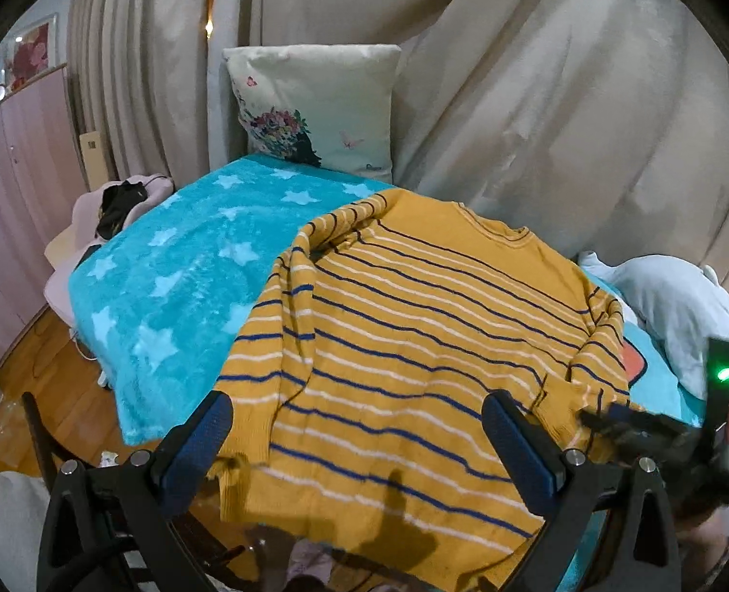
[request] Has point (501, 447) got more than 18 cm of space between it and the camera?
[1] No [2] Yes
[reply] 1
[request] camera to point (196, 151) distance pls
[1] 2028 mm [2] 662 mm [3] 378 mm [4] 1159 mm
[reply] 2
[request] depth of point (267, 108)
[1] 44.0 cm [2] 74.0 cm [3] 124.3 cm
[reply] 1
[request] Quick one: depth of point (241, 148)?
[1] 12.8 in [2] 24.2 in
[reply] 2
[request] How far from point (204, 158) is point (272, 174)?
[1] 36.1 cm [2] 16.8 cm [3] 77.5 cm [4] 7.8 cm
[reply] 1
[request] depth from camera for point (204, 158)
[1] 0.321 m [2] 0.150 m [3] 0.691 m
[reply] 3
